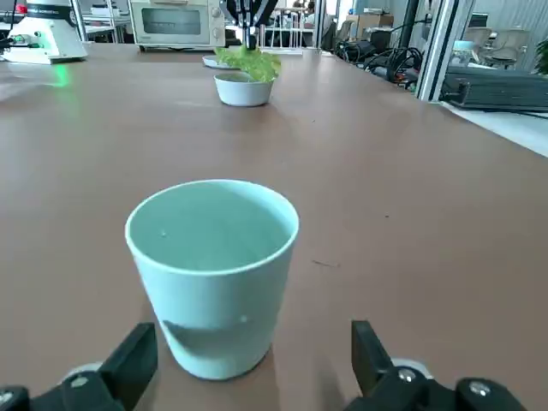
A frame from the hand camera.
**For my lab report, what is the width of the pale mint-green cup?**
approx. 6.6 cm

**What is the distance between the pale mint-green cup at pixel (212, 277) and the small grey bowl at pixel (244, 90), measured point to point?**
approx. 55.1 cm

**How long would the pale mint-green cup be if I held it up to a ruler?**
approx. 10.0 cm

